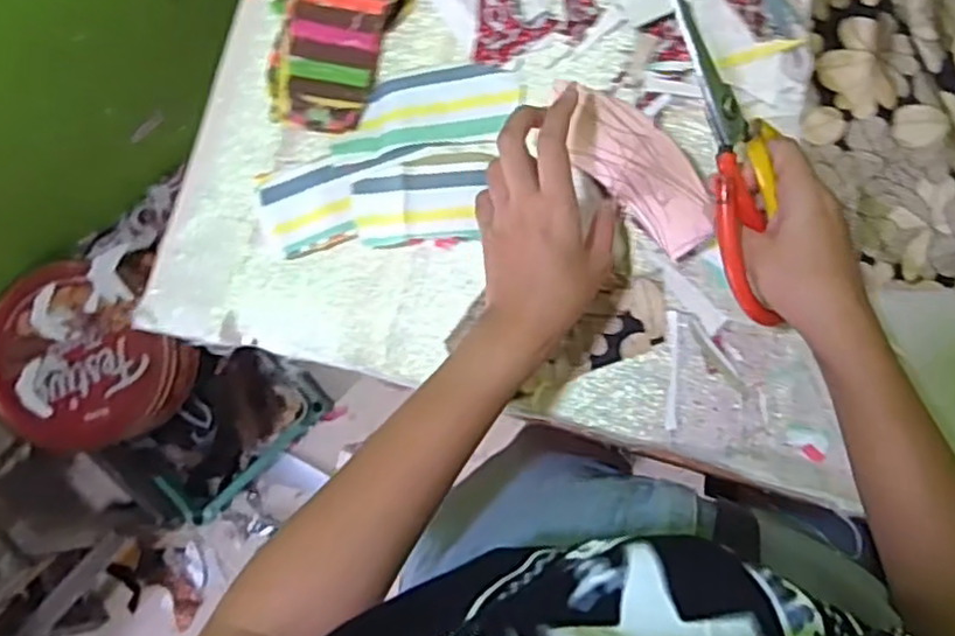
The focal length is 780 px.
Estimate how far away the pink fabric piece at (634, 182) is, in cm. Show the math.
Edge pixels: (576, 108), (711, 238)
True size: about 11.8 cm
Apparent size = sqrt((711 - 576)^2 + (238 - 108)^2) = 187 px
Distance from the camera = focal length * true size / apparent size = 780 * 11.8 / 187 = 49.2 cm
